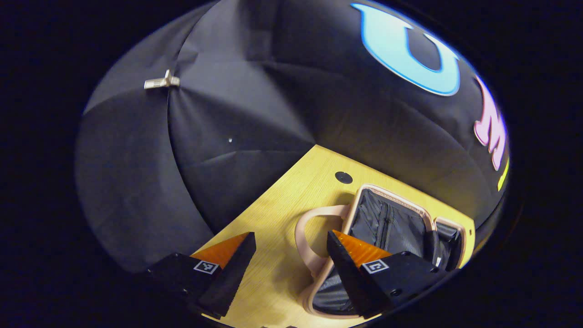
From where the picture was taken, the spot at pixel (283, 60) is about 0.299 meters away.
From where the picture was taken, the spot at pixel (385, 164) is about 0.427 meters away.
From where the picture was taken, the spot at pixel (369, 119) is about 0.337 meters away.
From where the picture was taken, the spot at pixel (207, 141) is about 0.377 meters away.
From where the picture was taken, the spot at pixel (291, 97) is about 0.391 meters away.
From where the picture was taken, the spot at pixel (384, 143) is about 0.368 meters away.
